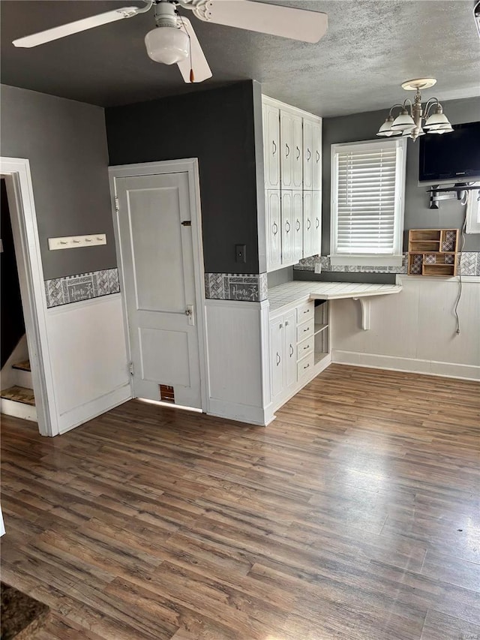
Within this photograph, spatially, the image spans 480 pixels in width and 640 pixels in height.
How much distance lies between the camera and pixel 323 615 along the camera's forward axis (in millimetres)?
2020

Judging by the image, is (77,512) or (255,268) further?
(255,268)

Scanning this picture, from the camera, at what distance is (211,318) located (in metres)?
3.92

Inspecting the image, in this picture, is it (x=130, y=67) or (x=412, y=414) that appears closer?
(x=130, y=67)

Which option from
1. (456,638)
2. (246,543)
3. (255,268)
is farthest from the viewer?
(255,268)

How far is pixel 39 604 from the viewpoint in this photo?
85 centimetres

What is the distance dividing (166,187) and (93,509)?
2490mm

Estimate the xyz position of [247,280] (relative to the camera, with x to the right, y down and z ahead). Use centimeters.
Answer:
(6, -31, 369)

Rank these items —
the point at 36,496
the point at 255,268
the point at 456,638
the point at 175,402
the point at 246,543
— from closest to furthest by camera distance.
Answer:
1. the point at 456,638
2. the point at 246,543
3. the point at 36,496
4. the point at 255,268
5. the point at 175,402

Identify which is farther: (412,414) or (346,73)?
(412,414)

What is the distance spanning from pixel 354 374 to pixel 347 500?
7.48ft

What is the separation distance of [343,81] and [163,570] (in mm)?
3400

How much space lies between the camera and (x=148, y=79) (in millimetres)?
3186

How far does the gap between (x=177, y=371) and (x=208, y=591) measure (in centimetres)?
223

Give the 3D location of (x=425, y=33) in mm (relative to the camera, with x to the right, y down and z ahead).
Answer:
(1007, -1554, 2551)

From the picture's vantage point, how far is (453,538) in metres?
2.45

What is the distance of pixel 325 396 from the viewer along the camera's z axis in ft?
14.4

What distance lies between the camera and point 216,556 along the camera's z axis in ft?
7.89

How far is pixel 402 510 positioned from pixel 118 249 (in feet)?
10.2

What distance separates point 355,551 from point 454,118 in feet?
12.7

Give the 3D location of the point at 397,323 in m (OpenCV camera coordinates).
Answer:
(1.65, 0.04, 4.95)

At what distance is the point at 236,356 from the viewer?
3.86 meters

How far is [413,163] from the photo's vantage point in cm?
460
